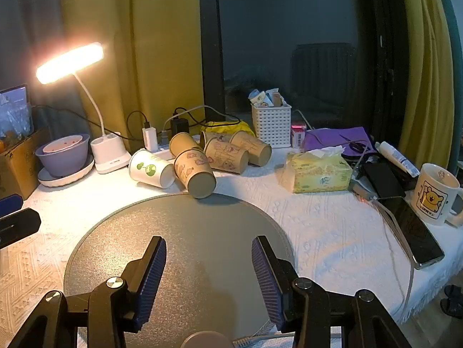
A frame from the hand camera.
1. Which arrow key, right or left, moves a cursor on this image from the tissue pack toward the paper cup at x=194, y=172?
Left
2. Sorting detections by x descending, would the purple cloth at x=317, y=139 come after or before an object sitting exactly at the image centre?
Before
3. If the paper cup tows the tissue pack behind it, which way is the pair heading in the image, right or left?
Left
